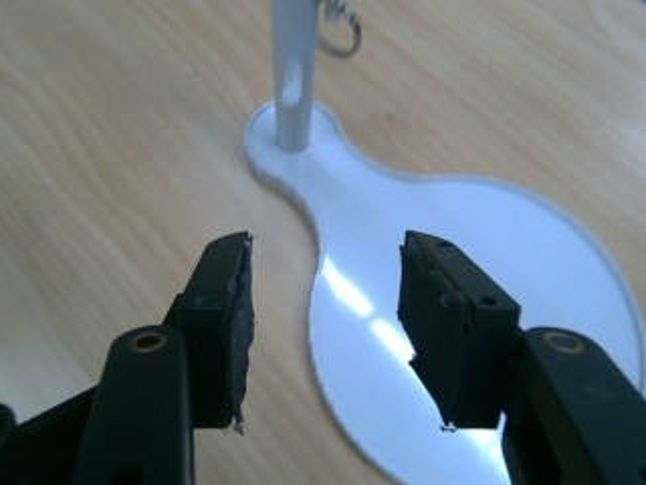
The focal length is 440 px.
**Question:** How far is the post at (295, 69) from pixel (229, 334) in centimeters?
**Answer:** approximately 15.7 centimetres

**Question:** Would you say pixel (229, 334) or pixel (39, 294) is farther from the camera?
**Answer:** pixel (39, 294)

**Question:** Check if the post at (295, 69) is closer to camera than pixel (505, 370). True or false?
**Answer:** false

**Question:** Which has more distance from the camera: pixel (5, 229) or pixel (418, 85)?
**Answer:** pixel (418, 85)

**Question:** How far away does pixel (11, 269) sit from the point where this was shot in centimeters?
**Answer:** approximately 23.9 centimetres

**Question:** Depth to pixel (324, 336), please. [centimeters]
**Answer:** approximately 22.3 centimetres

